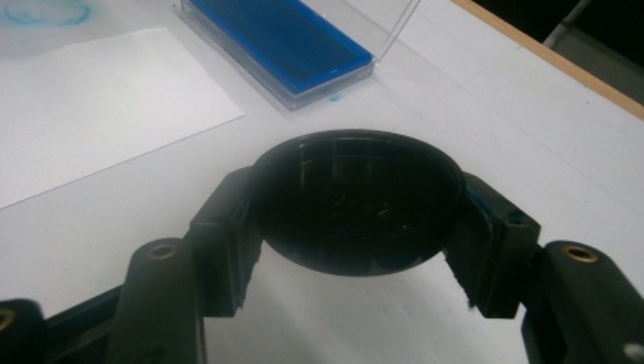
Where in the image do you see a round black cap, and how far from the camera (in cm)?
[357,200], 9.0 cm

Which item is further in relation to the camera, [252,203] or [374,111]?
[374,111]

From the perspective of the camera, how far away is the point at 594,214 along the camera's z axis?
0.23 metres

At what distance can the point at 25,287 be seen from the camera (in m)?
0.13

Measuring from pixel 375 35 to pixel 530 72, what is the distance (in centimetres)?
16.9

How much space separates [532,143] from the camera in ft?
0.87

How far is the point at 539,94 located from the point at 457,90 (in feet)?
0.31

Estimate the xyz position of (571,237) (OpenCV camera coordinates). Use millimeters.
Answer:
(162, 36, 212)

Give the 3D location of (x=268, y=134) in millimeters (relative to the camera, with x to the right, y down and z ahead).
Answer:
(-33, -30, 206)

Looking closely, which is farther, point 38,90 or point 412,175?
point 38,90

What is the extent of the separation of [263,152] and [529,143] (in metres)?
0.21

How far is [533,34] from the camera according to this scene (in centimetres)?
143.4

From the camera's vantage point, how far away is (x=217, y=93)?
0.713 ft

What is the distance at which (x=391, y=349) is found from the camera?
146 millimetres

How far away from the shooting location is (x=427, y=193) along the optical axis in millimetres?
90

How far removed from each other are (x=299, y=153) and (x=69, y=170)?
13.8 cm

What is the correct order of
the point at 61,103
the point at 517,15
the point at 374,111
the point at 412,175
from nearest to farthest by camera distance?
the point at 412,175, the point at 61,103, the point at 374,111, the point at 517,15

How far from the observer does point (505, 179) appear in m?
0.23
